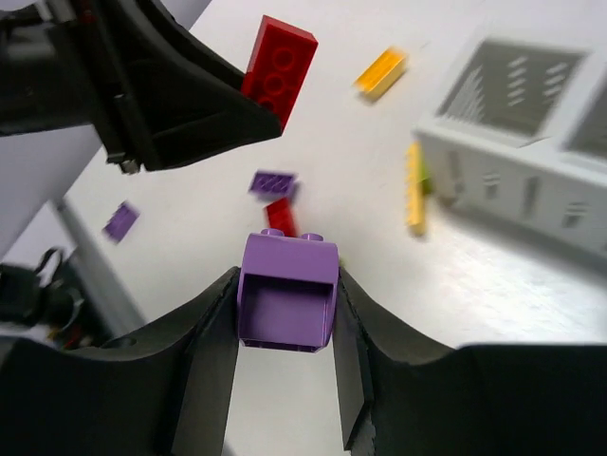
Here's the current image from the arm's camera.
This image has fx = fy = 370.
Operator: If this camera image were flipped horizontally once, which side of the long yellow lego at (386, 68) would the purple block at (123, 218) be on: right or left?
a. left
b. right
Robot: b
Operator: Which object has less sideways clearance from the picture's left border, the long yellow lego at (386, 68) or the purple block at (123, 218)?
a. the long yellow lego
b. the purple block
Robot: b
